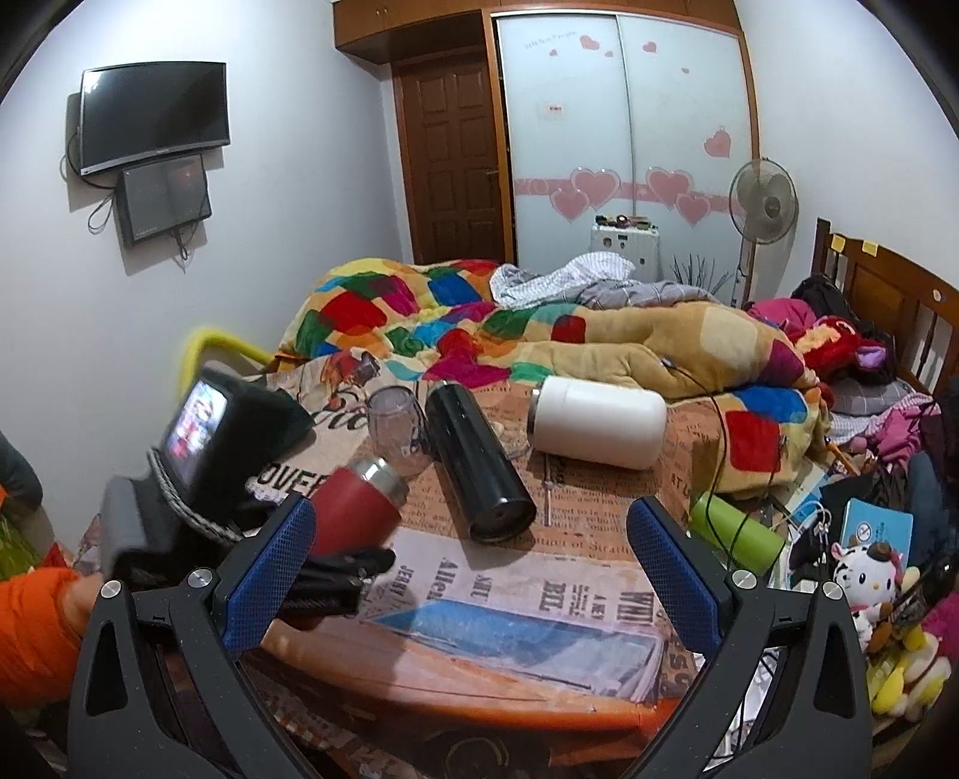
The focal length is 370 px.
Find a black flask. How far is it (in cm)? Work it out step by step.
Position in the image: (477, 462)
Edges: (447, 475), (503, 447)
Apparent span = sqrt((503 - 447)^2 + (475 - 447)^2) = 63 px
Real span ≈ 5.9 cm
Depth = focal length * real span / apparent span = 370 * 5.9 / 63 = 34.7 cm
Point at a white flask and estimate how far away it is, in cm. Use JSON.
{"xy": [600, 423], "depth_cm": 34.2}
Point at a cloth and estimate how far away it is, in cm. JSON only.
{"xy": [540, 588], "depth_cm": 27.9}
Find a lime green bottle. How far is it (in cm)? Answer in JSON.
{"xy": [735, 531], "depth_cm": 39.2}
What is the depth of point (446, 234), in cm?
278.4
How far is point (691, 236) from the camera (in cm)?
171.2
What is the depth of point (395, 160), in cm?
250.8
